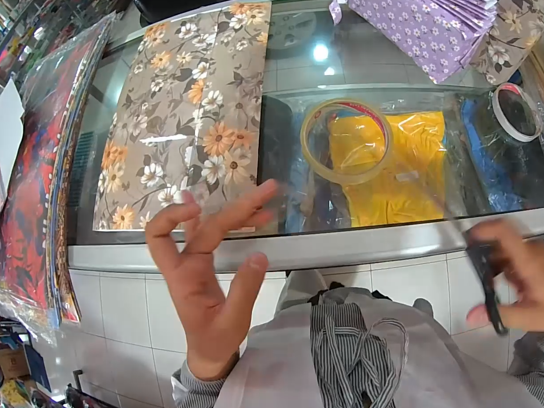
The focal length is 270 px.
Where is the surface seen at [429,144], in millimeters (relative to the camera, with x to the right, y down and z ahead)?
(265, -103, 401)

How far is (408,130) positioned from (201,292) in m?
0.416

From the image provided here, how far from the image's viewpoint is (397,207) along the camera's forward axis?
0.382 meters

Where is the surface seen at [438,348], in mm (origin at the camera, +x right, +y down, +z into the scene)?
(165, 150, 213)

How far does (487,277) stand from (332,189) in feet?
0.940

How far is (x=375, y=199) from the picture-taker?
394 mm

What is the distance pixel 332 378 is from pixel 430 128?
0.408 metres

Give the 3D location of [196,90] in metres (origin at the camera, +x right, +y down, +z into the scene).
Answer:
(-0.092, -0.132, 0.292)

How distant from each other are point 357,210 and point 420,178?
0.122 meters

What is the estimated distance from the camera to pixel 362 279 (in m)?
1.201

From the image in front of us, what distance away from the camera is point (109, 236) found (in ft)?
0.859

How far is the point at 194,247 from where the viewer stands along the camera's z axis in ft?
0.568

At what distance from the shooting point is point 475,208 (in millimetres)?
360

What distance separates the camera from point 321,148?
0.438 meters

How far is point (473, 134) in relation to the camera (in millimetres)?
356

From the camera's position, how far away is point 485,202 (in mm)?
348
